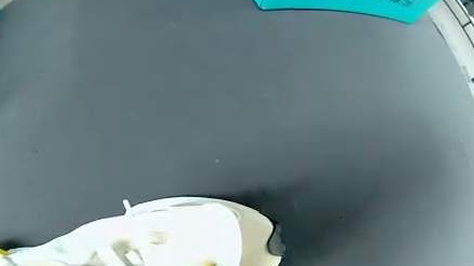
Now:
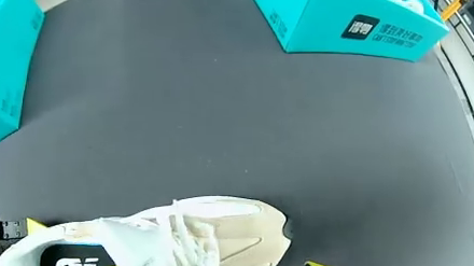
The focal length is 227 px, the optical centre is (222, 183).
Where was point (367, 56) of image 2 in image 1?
[359, 14]
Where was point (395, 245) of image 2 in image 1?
[407, 234]
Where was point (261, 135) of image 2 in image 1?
[234, 111]
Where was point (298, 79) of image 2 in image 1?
[279, 39]
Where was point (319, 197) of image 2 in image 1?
[316, 186]
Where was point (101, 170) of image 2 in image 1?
[48, 177]
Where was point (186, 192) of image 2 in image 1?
[144, 194]
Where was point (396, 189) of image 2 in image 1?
[406, 167]
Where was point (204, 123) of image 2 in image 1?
[159, 103]
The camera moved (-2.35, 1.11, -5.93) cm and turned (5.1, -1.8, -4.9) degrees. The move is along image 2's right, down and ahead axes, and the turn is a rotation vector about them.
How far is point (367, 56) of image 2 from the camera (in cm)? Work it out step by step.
Match in image 1: (359, 14)
Lens distortion: too large to triangulate
Depth ≈ 30.1 cm
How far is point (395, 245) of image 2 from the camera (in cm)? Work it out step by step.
Match in image 1: (407, 234)
Lens distortion: too large to triangulate
Depth ≈ 25.5 cm
